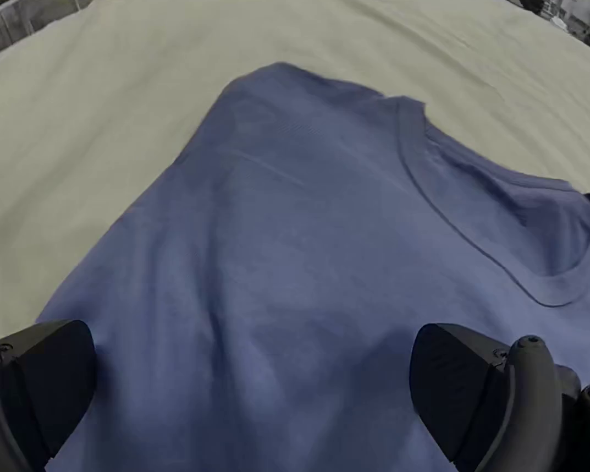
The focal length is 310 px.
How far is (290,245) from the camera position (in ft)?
0.42

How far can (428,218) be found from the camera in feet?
0.46

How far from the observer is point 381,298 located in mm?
116

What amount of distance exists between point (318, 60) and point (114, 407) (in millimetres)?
270

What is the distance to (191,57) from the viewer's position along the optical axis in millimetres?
227

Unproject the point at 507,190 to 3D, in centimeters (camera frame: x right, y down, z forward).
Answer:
(13.0, -2.2, 16.3)

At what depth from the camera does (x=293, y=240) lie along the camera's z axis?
130 millimetres

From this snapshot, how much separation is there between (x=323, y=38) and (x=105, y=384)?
0.32m

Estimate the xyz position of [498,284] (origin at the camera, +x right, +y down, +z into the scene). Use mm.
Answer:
(92, 25, 123)

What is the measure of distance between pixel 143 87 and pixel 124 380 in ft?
0.68

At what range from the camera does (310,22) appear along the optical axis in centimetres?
28.3

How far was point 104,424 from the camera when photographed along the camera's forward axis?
77 millimetres

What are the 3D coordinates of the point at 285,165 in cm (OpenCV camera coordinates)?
(-0.5, -3.7, 16.0)

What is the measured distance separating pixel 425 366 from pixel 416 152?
0.13 m

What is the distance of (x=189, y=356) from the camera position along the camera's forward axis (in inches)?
3.94

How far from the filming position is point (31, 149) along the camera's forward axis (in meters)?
0.16

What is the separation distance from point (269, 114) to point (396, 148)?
0.263ft

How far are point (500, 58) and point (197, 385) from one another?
439 millimetres

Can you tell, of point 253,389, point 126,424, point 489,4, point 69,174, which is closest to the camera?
point 126,424

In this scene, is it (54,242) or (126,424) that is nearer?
(126,424)

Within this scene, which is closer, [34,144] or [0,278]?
[0,278]

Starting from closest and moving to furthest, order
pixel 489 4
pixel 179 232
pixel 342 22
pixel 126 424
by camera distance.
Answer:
1. pixel 126 424
2. pixel 179 232
3. pixel 342 22
4. pixel 489 4

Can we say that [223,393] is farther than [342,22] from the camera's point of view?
No
